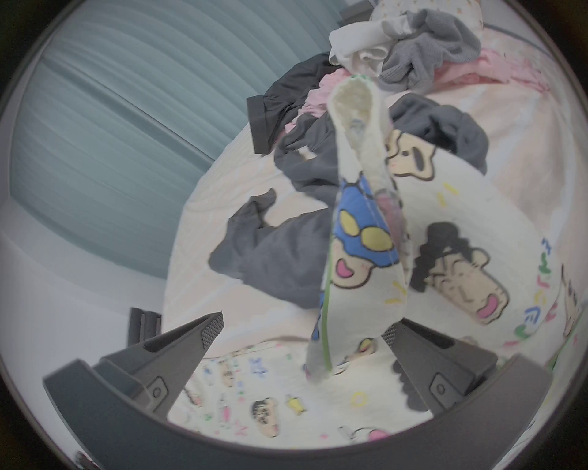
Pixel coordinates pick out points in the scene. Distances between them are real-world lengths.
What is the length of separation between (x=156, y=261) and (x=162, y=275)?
0.940 ft

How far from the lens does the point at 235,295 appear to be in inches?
8.39

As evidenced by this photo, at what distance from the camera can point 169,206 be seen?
1.16 metres

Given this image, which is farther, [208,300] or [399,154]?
[208,300]

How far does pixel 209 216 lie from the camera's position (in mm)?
430

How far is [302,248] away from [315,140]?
0.517ft

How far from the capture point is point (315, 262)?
11.3 cm

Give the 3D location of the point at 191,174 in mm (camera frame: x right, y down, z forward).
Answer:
(-804, -478, 1069)

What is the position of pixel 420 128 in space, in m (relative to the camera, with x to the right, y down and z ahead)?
(0.092, -0.077, 0.081)

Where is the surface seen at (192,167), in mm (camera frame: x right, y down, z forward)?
(-778, -525, 1037)

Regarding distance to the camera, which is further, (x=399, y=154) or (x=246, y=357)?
(x=246, y=357)

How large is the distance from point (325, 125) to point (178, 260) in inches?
25.45

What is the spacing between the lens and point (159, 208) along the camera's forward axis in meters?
1.13

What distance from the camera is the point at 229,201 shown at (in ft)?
1.17

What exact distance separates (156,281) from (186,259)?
184.6cm

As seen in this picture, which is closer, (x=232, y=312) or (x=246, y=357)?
(x=246, y=357)

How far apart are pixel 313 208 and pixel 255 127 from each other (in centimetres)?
24.2

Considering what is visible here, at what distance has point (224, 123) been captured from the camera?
92.0 centimetres

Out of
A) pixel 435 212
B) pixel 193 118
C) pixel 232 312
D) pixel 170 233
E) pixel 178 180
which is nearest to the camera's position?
pixel 435 212

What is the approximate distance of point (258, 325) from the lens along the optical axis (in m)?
0.16

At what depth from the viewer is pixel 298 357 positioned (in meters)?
0.11

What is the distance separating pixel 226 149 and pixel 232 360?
98.8cm

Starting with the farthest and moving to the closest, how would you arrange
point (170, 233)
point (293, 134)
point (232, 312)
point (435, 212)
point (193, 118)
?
point (170, 233) → point (193, 118) → point (293, 134) → point (232, 312) → point (435, 212)
